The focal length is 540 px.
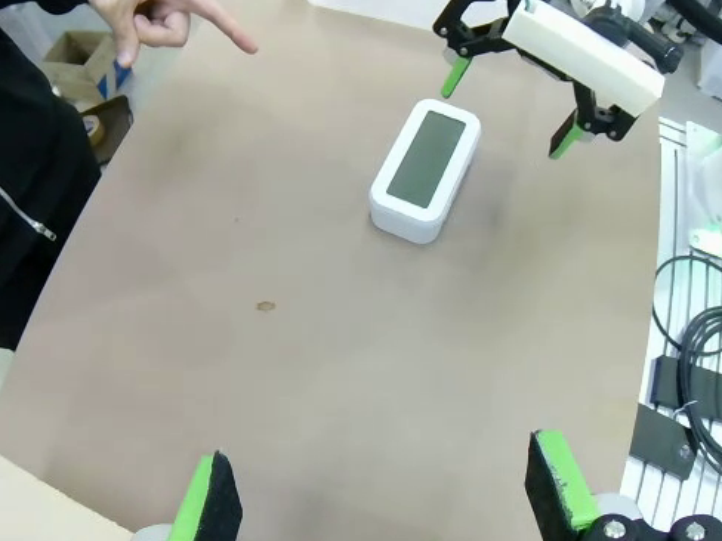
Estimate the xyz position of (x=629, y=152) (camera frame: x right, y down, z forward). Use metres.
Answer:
(0.306, -0.137, 0.551)

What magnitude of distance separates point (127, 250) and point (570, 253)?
444 mm

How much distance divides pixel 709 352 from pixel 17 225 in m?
0.86

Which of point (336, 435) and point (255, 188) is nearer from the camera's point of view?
point (336, 435)

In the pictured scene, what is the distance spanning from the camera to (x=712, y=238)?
0.65 metres

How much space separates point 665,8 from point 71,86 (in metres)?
2.35

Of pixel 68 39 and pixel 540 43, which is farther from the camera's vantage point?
pixel 68 39

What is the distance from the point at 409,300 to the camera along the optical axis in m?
0.48

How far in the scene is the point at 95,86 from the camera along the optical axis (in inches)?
66.17

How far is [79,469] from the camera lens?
425mm

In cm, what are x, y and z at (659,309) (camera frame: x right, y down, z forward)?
(39.1, 4.6, 62.7)

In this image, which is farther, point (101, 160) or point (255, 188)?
point (101, 160)

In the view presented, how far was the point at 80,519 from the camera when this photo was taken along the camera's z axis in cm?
30.2

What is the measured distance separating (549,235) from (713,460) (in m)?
0.37

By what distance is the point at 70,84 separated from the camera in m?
1.70

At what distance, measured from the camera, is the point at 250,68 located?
0.61m

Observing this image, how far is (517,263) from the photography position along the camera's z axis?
1.634ft

